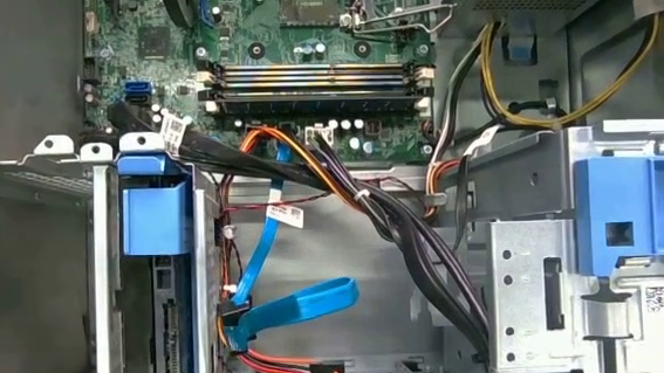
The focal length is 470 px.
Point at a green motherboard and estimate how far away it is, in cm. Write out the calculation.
Pixel: (269, 0)
Opposite edges: (84, 52), (432, 52)
Span in pixels = 432 - 84 = 348 px
Actual span ≈ 24.4 cm
Depth = focal length · actual span / span in pixels = 470 · 24.4 / 348 = 33.0 cm
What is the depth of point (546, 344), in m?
0.180
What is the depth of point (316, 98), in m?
0.296
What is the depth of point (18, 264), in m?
0.226
